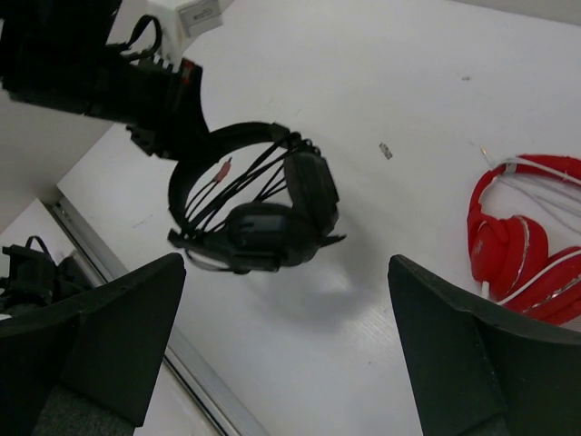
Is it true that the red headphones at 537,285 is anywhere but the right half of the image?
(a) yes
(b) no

(b) no

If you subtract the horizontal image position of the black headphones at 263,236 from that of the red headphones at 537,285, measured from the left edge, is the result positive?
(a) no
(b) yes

(b) yes

